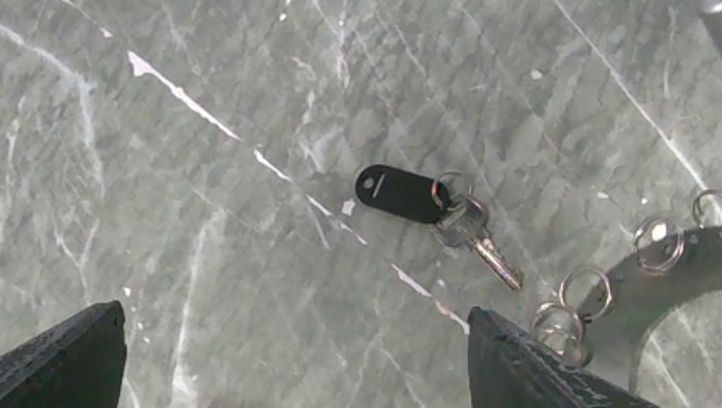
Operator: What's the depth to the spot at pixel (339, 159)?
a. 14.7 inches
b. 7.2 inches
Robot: a
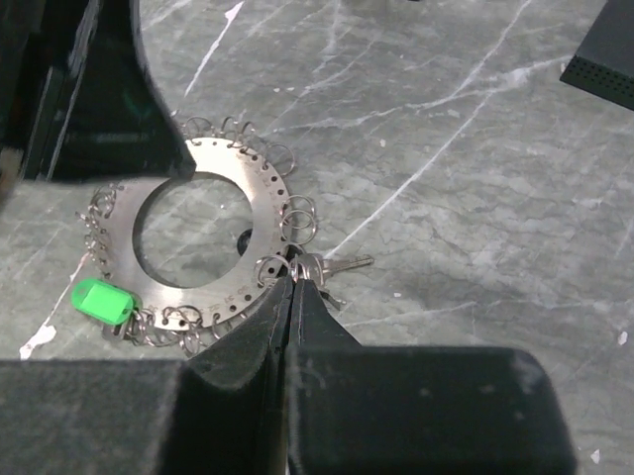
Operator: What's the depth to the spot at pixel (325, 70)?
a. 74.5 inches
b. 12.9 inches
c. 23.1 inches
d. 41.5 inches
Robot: b
